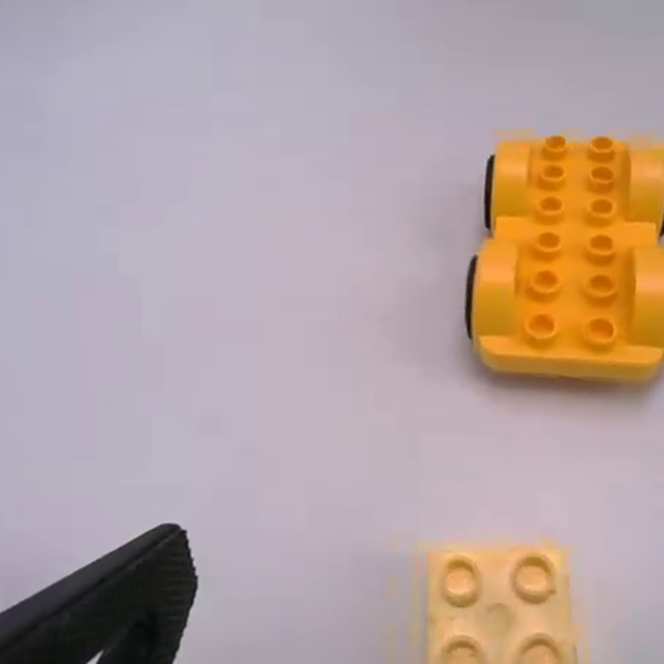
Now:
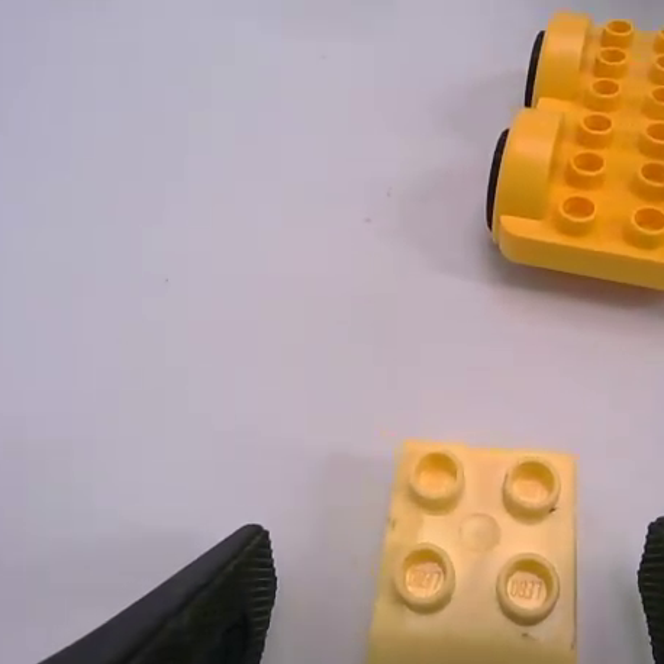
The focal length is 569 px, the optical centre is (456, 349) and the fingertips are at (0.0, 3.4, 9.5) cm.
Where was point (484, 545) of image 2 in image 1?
[503, 630]
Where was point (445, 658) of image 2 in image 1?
out of view
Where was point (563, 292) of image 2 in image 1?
[537, 385]
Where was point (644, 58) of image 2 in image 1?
[580, 171]
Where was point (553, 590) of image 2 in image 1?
[558, 661]
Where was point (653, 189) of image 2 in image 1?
[599, 298]
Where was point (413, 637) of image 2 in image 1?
out of view
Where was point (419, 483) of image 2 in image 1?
[447, 585]
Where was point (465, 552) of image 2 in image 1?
[489, 638]
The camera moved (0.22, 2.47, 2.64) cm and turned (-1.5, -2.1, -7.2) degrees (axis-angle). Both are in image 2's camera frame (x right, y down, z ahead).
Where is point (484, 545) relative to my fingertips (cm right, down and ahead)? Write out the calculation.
Match in image 1: (503, 630)
Lens distortion: small
Without the rotation = (503, 630) rotated by (1.5, 2.1, 7.2) degrees = (489, 617)
Disparity in y = 617 - 545 = 72 px
Pixels from centre = 617 - 349 = 268 px
Depth = (focal length × move down - pixels from centre × move ahead) / disparity = (569 × 2.47 - 268 × 2.64) / 72 = (1405.43 - 707.52) / 72 = 697.91 / 72 = 9.7 cm
Right of the camera = (x - centre x) × depth / focal length = (484 - 456) × 9.7 / 569 = 0.5 cm
Down from the camera = (y - centre y) × depth / focal length = (545 - 349) × 9.7 / 569 = 3.3 cm
From the fingertips = (right, down, depth) - fingertips = (0.5, 3.3, 9.7) - (0.0, 3.4, 9.5) = (0.5, -0.1, 0.2) cm
Would the fingertips close on that exact spot? yes
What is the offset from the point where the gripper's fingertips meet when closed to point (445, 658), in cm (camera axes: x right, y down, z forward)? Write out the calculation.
Match in image 1: out of view, so can't triangulate
Estimated depth ≈ 8.4 cm
Right of the camera = (x - centre x) × depth / focal length = (445 - 456) × 8.4 / 569 = -0.2 cm
Down from the camera = (y - centre y) × depth / focal length = (658 - 349) × 8.4 / 569 = 4.6 cm
From the fingertips = (right, down, depth) - fingertips = (-0.2, 4.6, 8.4) - (0.0, 3.4, 9.5) = (-0.2, 1.2, -1.1) cm
Would the fingertips close on that exact spot? yes
